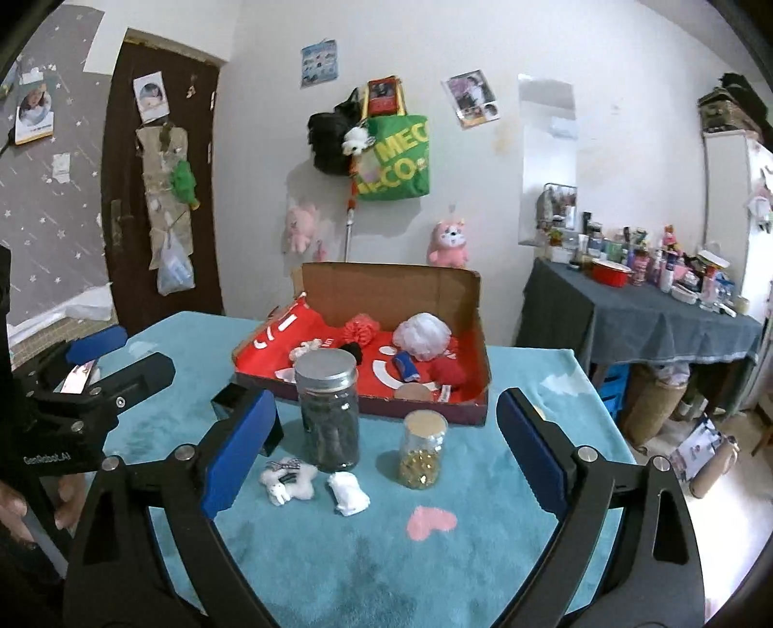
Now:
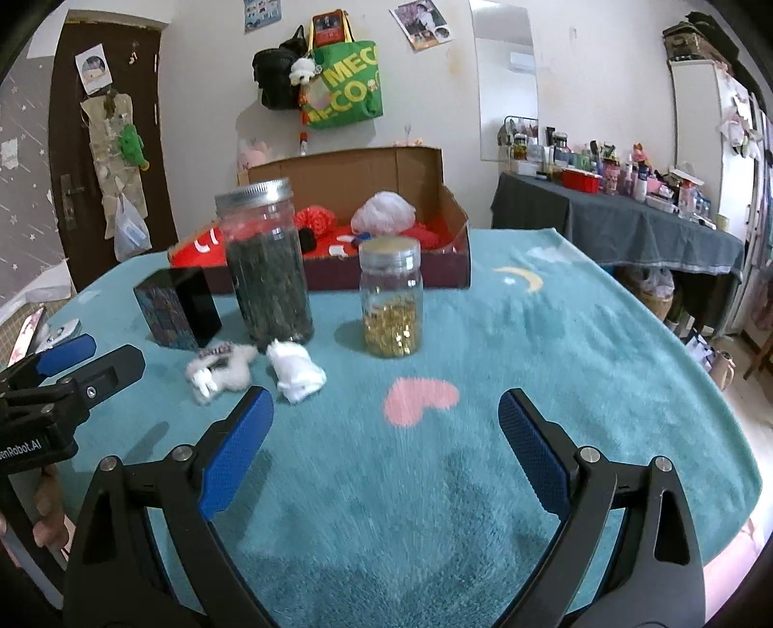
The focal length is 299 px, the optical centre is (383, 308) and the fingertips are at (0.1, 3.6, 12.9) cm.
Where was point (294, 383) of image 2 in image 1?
[349, 507]
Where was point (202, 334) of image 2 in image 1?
[269, 442]
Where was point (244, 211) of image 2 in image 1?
[320, 392]
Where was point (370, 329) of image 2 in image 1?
[404, 466]
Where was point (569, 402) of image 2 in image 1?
[531, 537]
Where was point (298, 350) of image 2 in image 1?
[351, 480]
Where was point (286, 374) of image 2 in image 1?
[344, 500]
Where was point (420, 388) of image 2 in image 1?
[432, 515]
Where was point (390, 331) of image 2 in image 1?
[417, 470]
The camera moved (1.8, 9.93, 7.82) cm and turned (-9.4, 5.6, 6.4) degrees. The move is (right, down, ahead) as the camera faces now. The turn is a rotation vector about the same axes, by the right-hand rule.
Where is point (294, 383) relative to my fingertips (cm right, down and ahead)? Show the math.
In image 1: (349, 507)
Lens distortion: too large to triangulate
Depth by eye ≈ 17.1 cm
Right of the camera ≈ -5.4 cm
Down from the camera ≈ 4.5 cm
Offset = (right, down, depth) - fingertips = (-5.4, 4.5, 17.1) - (0.1, 3.6, 12.9) = (-5.5, 0.9, 4.2) cm
If I closed now, would that point be between the fingertips? no
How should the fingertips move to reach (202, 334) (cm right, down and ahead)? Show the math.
In image 1: (269, 442)
Lens distortion: too large to triangulate
Depth by eye ≈ 23.1 cm
Right of the camera ≈ -16.2 cm
Down from the camera ≈ 2.3 cm
Offset = (right, down, depth) - fingertips = (-16.2, 2.3, 23.1) - (0.1, 3.6, 12.9) = (-16.3, -1.3, 10.2) cm
If I closed now, would that point be between the fingertips? no
